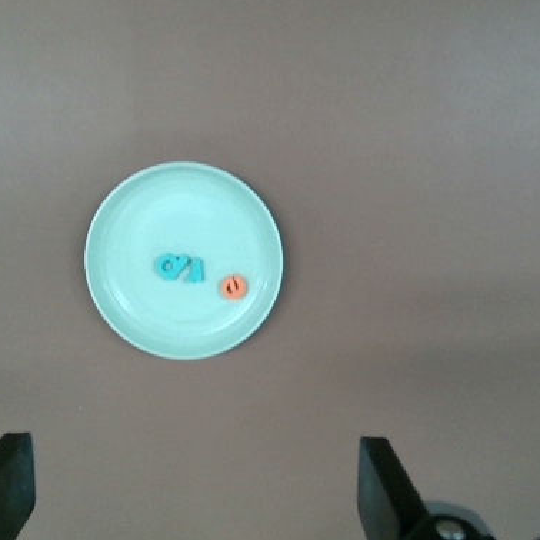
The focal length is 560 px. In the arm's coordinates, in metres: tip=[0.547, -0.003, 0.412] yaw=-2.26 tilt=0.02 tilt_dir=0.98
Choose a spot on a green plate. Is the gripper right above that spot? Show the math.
Green plate: at (135, 297)
Spot straight below the gripper: (232, 259)
Error right in the image ≈ -0.102 m
Error up in the image ≈ -0.040 m
Image right, in the arm's axes = (cos(yaw), sin(yaw)) = (cos(-2.26), sin(-2.26)) = (-0.636, -0.772)
Image up, in the arm's axes = (-sin(yaw), cos(yaw)) = (0.772, -0.636)
Move = error right × image right + error up × image up = -0.102 × (-0.636, -0.772) + (-0.040) × (0.772, -0.636) = (0.034, 0.104) m
New position = tip + move = (0.547, -0.003) + (0.034, 0.104) = (0.581, 0.101) m
Distance to move = √(0.034² + 0.104²) = 0.109 m
Lined up (within 0.02 m)? 0.109 ≥ 0.02, so no
